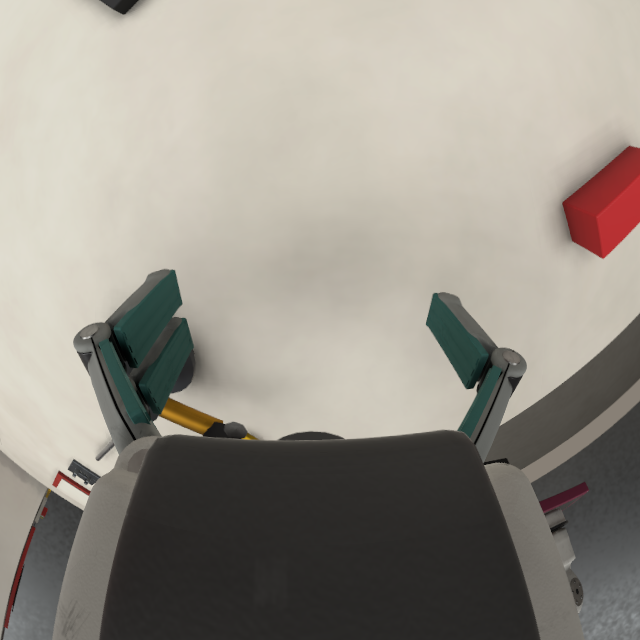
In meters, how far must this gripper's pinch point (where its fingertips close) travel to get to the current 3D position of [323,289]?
0.091

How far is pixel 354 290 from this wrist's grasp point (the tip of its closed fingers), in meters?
0.097

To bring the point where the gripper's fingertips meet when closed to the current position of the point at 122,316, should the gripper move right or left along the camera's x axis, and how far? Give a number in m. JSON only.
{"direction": "left", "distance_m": 0.064}

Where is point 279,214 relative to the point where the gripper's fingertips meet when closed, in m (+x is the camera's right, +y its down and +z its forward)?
(-0.022, -0.068, 0.056)

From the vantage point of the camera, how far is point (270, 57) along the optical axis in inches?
5.01

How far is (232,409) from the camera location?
29.8 centimetres

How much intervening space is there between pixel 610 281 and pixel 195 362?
0.475m

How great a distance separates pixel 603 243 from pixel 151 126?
361mm

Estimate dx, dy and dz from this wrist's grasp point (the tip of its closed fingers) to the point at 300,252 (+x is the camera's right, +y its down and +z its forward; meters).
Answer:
(-0.008, -0.044, 0.072)

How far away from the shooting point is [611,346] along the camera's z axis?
1.292m

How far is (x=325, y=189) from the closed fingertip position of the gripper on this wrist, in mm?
96

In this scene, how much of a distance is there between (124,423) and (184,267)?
0.594ft

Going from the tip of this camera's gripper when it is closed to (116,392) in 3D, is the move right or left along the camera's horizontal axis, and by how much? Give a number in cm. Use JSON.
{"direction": "left", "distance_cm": 4.3}

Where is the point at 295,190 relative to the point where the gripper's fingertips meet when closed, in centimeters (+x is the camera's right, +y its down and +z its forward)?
(-1.1, -8.2, 4.7)

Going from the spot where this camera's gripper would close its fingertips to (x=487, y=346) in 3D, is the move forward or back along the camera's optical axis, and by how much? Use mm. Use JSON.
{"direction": "back", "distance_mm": 37}

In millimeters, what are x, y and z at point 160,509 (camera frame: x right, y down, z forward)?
(-12, 14, 16)

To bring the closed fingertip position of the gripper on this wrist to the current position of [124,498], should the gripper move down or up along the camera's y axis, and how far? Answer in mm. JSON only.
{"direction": "down", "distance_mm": 34}

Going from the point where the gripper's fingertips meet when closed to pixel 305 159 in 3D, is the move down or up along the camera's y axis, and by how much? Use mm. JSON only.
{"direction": "up", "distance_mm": 100}

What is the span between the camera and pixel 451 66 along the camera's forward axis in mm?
126

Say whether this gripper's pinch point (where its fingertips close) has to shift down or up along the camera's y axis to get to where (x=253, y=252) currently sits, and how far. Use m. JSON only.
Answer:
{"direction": "up", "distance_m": 0.044}
